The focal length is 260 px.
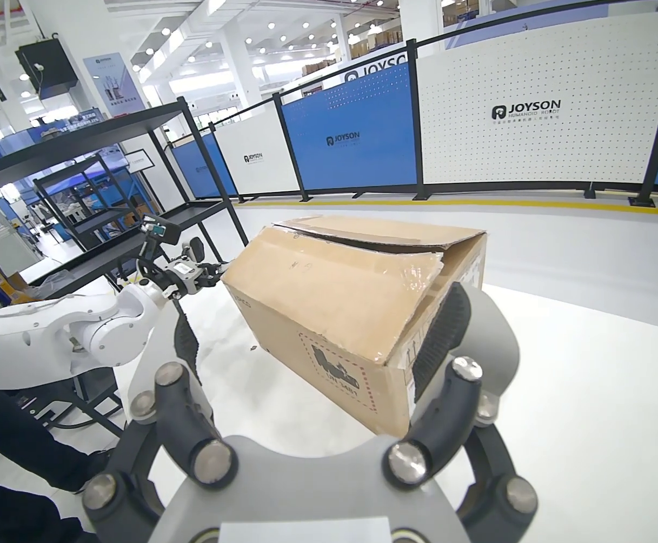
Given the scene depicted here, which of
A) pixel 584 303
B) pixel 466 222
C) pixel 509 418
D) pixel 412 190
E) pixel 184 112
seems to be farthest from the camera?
pixel 412 190

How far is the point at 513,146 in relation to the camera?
187.7 cm

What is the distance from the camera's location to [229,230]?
2789 mm

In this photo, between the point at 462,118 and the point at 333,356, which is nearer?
the point at 333,356

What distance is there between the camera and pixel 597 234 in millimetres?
1424

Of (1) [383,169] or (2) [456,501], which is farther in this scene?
(1) [383,169]

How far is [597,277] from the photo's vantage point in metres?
1.178

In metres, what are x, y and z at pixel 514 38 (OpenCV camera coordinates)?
(1.184, -1.481, 1.536)

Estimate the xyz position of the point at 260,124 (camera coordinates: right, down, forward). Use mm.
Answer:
(-762, -1601, 2824)

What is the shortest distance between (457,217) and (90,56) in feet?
14.213

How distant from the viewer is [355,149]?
2.491 metres

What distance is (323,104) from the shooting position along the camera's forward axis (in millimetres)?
2382

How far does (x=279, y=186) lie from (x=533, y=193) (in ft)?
8.414

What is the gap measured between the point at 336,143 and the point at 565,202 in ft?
6.336

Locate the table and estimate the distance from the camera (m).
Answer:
[525, 333], 0.375 m

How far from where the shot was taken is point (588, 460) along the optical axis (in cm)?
24.0

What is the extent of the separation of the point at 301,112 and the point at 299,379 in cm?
274.0

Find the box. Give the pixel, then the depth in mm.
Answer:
[335,279], 300 mm

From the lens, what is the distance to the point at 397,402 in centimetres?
25.2
